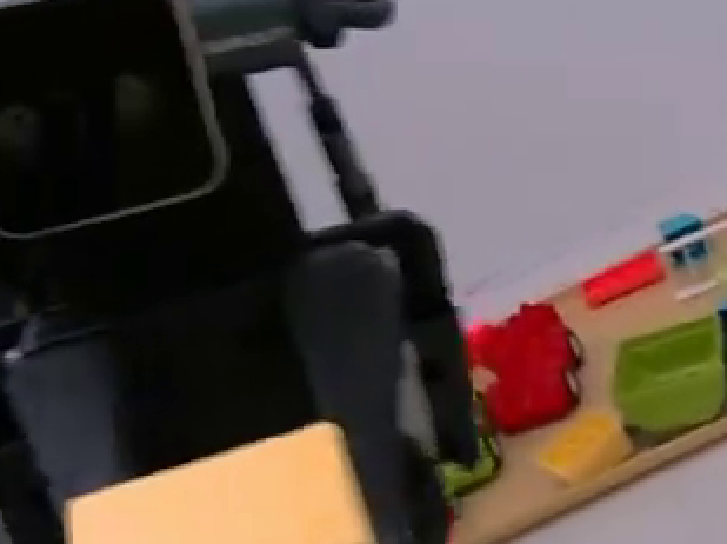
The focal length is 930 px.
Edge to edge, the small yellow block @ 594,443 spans 2.2 inches.
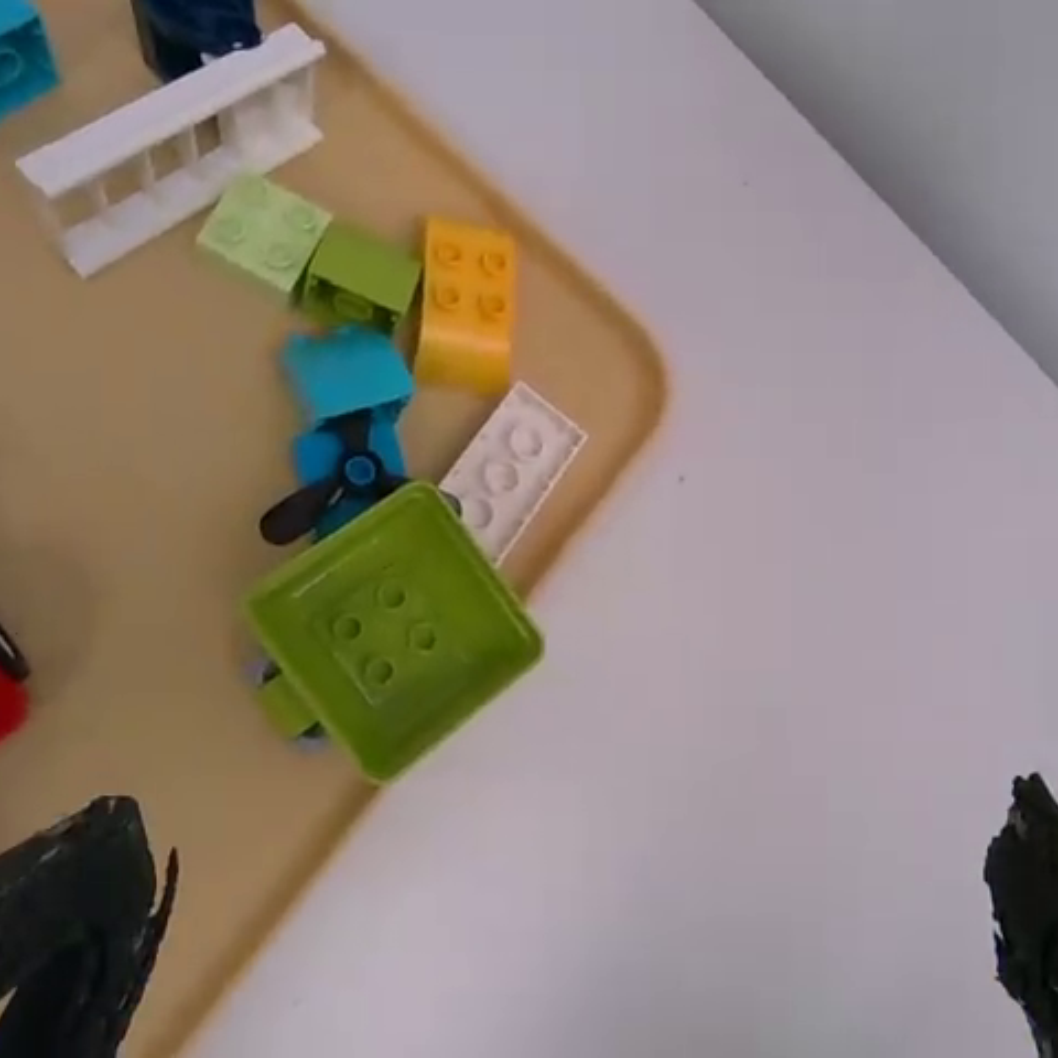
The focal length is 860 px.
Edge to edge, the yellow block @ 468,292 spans 1.2 inches.
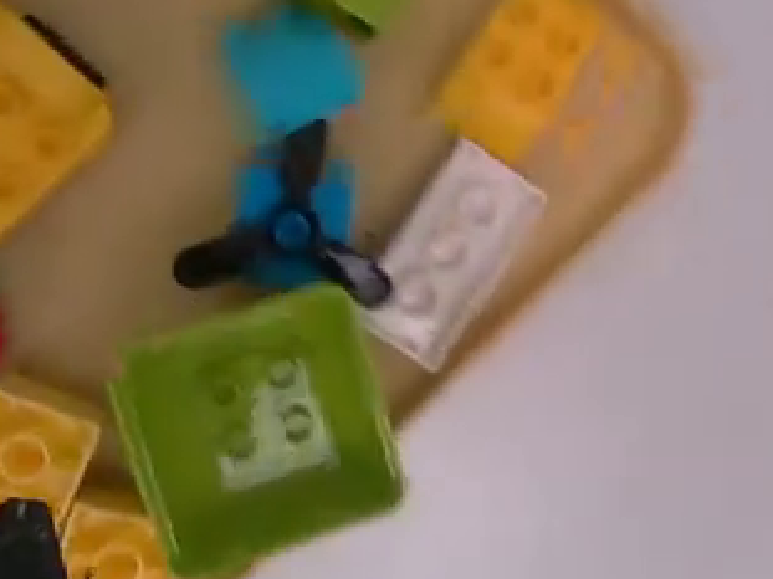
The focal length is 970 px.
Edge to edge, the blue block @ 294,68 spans 1.3 inches.
